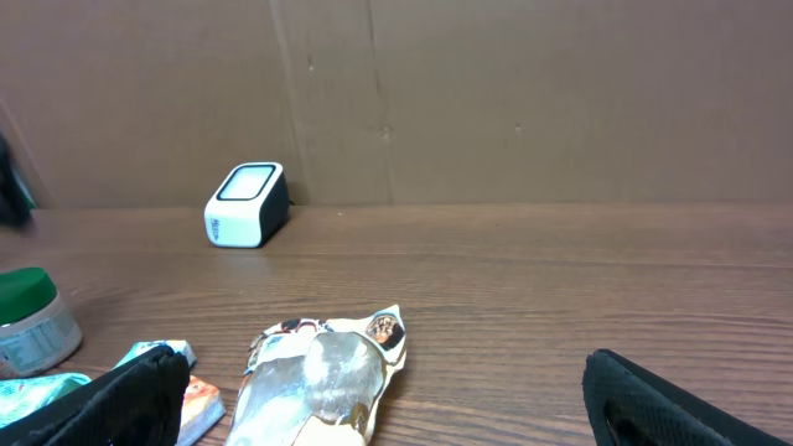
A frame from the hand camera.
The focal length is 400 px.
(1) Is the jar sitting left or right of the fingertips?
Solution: To reach the jar, the hand has to go left.
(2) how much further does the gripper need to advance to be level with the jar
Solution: The along-axis distance from the fingertips to the jar works out to 21.8 cm.
